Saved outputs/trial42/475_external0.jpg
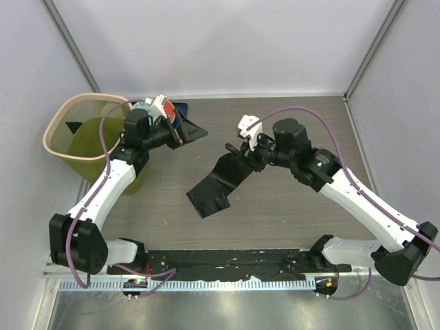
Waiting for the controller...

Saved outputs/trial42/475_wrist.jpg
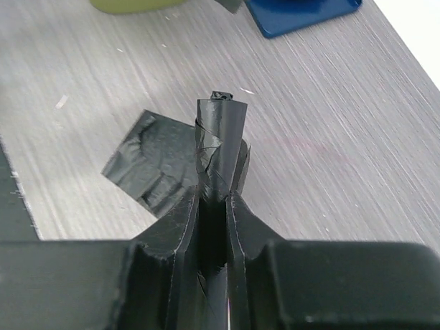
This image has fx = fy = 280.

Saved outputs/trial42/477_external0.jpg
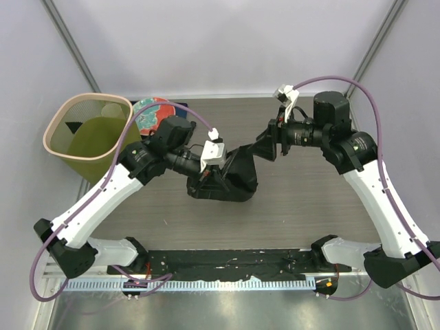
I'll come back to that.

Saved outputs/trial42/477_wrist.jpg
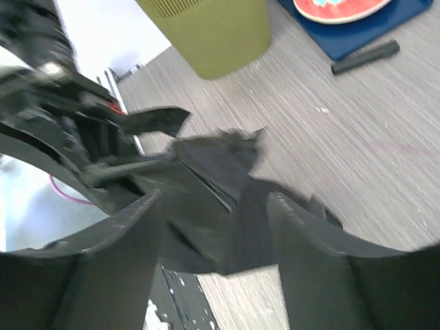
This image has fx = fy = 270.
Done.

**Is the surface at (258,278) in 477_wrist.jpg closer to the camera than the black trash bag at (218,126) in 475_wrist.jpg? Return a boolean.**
false

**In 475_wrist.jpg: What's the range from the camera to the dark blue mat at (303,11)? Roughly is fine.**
0.51 metres

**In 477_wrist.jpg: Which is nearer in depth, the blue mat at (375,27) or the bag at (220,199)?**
the bag

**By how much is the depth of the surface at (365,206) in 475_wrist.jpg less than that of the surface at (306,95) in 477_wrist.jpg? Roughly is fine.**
0.10 metres

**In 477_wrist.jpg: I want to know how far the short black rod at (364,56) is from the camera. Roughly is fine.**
0.52 metres

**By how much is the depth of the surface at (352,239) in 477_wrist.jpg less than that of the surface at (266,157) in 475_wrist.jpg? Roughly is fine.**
0.36 metres

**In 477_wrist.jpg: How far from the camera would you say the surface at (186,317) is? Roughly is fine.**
0.49 metres

